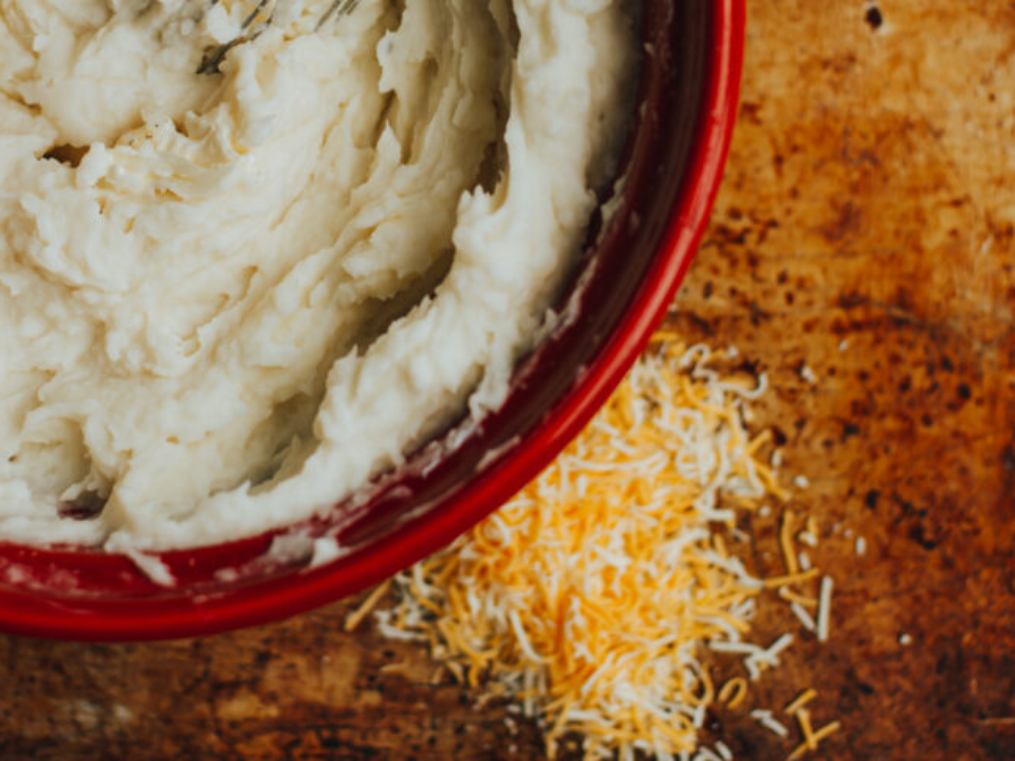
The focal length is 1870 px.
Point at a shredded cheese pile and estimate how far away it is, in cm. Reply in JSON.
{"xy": [621, 580], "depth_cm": 43.4}
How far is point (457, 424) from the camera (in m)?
0.40
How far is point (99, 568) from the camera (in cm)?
39.5
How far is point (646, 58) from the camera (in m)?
0.39
